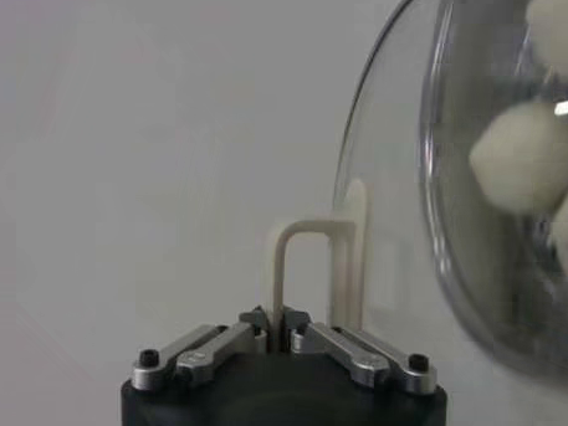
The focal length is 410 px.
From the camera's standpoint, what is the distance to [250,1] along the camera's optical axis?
1.651 feet

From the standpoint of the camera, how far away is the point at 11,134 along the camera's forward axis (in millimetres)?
505

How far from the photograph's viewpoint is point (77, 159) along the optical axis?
1.676 feet

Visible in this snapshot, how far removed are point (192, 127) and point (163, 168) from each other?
6.4 cm

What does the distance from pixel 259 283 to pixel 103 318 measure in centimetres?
21.1

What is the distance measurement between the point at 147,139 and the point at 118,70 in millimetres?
94

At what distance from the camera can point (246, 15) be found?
1.655 ft

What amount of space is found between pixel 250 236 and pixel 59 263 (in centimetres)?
25.5

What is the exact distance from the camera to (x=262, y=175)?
52.9cm

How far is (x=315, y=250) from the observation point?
0.532 meters

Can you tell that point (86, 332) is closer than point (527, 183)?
No

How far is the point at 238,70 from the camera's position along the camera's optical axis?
51.0 centimetres

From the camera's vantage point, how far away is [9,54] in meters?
0.500

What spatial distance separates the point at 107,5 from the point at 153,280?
354 mm

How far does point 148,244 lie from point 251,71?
0.257 meters

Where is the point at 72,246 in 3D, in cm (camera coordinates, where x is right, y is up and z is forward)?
(-27.7, -4.4, 51.7)

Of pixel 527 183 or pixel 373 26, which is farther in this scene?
pixel 373 26

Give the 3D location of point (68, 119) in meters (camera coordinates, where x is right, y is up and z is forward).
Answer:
(-0.277, 0.120, 0.507)

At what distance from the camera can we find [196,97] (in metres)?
0.511

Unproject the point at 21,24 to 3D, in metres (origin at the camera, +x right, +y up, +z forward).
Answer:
(-0.336, 0.242, 0.498)

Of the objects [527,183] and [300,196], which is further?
[300,196]
